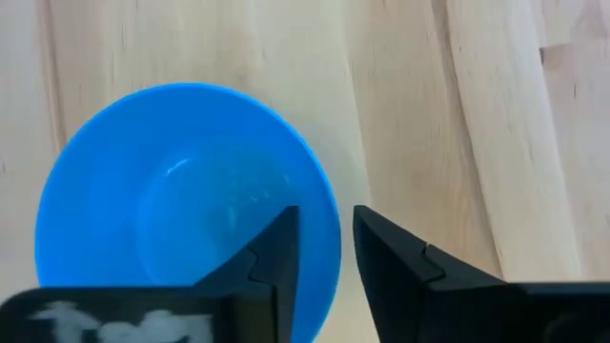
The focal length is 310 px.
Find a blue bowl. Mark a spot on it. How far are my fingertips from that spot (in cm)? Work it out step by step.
Where the fingertips would meet: at (333, 222), depth ≈ 10.9 cm
Blue bowl: at (185, 166), depth ≈ 15.0 cm
Ahead = object depth - fingertip depth = 15.0 - 10.9 = 4.1 cm
Right of the fingertips ≈ -6.7 cm
Down from the fingertips ≈ -2.0 cm
Straight-line distance = √(ahead² + right² + down²) = √(4.1² + (-6.7)² + (-2.0)²) = 8.1 cm
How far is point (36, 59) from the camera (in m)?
0.177
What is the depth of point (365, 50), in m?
0.154
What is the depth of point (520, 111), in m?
0.144
